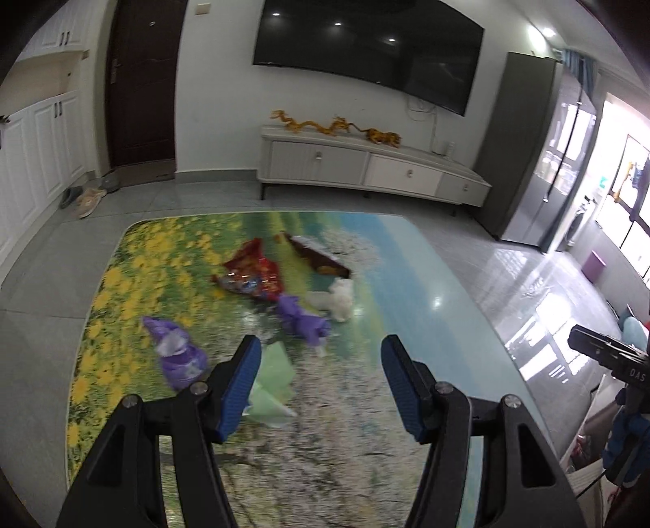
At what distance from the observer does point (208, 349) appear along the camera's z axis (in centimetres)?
23.5

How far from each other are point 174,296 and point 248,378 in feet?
0.787

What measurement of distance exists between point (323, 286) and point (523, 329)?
1.312 meters

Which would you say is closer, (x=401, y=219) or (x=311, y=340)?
(x=311, y=340)

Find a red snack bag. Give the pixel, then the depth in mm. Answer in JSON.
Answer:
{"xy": [254, 274], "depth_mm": 286}

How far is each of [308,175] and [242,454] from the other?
1424 mm

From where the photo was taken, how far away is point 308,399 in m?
0.217

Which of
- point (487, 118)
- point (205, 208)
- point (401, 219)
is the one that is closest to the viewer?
point (401, 219)

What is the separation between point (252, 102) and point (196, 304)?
4.856 feet

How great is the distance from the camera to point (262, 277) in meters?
0.284

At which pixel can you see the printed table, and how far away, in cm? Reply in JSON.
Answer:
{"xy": [426, 292], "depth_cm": 36.0}

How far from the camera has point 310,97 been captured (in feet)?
4.208

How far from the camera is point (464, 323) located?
1.061 feet

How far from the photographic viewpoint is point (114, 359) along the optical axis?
19.2 centimetres

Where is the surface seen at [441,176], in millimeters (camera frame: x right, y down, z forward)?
(867, -704, 1552)

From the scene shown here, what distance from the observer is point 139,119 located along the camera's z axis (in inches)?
57.15

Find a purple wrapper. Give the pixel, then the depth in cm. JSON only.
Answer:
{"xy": [178, 353], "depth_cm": 17.4}

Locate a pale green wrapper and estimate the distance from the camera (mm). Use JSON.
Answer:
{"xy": [272, 386], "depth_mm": 194}

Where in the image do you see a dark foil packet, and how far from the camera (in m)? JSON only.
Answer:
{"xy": [321, 258], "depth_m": 0.334}

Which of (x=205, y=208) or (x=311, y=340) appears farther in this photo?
(x=205, y=208)

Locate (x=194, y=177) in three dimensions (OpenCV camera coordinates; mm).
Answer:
(-881, -668, 1485)

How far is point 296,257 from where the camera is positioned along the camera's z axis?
0.367 meters
